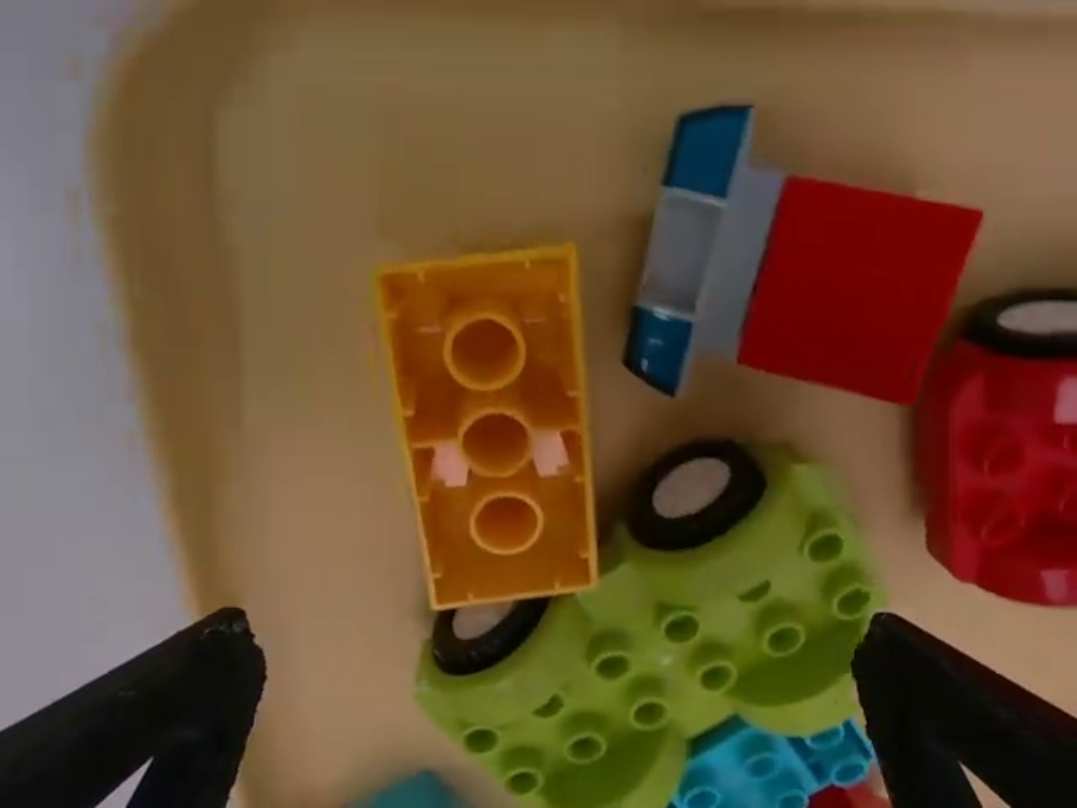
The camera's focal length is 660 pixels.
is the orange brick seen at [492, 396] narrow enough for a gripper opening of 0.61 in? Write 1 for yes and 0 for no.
0
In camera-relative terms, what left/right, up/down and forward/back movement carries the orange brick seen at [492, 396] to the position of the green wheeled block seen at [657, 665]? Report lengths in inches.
right by 1.3 in; down by 2.2 in; forward by 0.9 in
